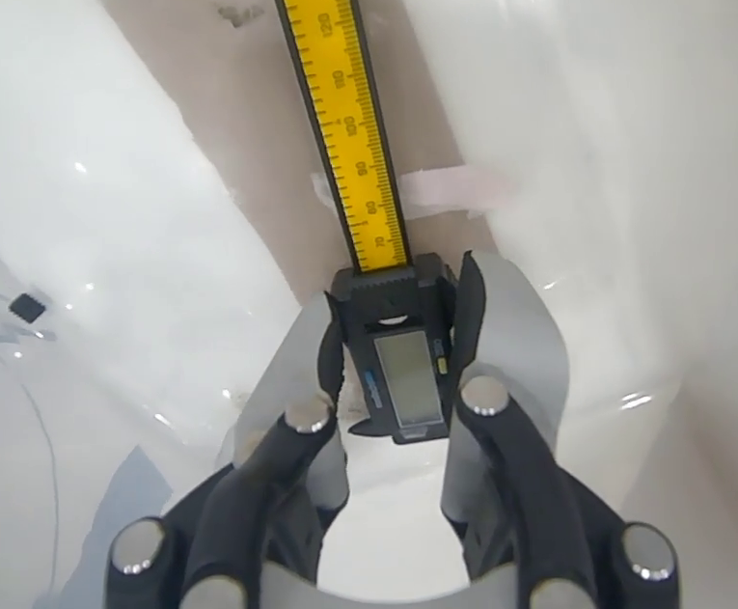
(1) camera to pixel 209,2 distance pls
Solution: About 9.7 cm.
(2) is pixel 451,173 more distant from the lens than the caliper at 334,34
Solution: Yes.
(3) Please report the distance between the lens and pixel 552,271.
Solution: About 13.4 cm.
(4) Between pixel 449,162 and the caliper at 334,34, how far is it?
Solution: About 4.1 cm.
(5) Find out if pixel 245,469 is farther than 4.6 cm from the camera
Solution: Yes.
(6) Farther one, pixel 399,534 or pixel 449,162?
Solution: Pixel 399,534.
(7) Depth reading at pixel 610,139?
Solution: About 11.0 cm.
